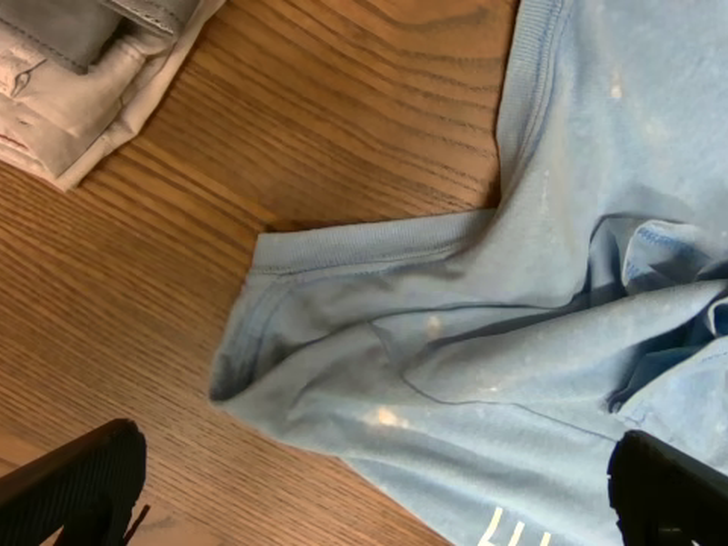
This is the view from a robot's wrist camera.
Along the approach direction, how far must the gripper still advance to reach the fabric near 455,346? approximately 11.2 centimetres
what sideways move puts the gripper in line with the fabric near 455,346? 3.4 centimetres to the right
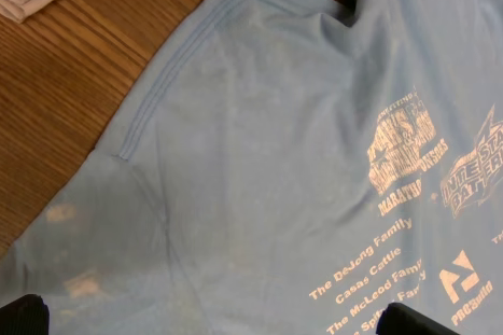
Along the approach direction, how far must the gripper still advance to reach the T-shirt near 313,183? approximately 17.8 centimetres
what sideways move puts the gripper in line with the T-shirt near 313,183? 7.8 centimetres to the right
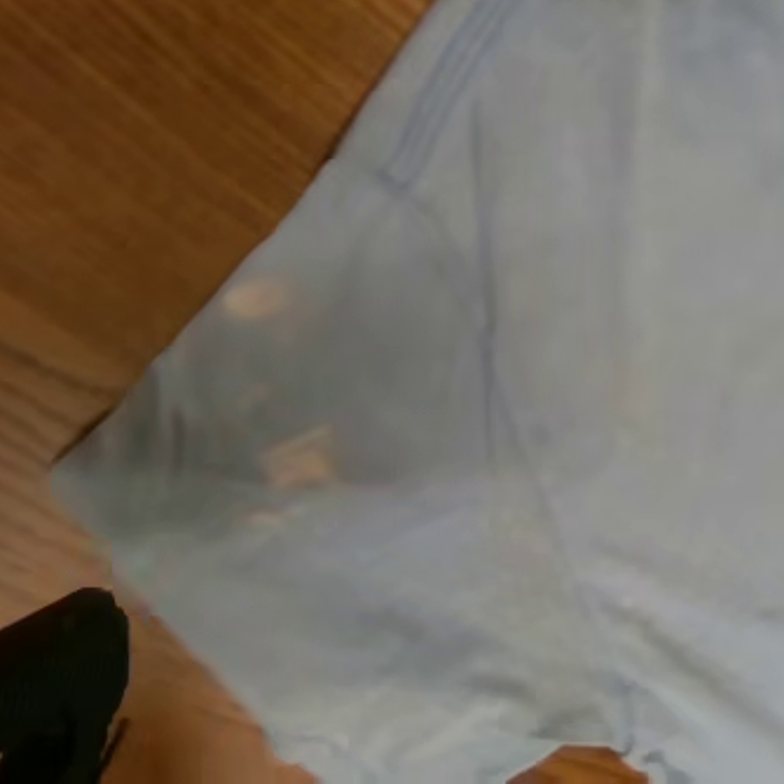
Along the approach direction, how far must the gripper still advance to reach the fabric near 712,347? approximately 15.9 centimetres
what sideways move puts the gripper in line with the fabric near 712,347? 7.5 centimetres to the right
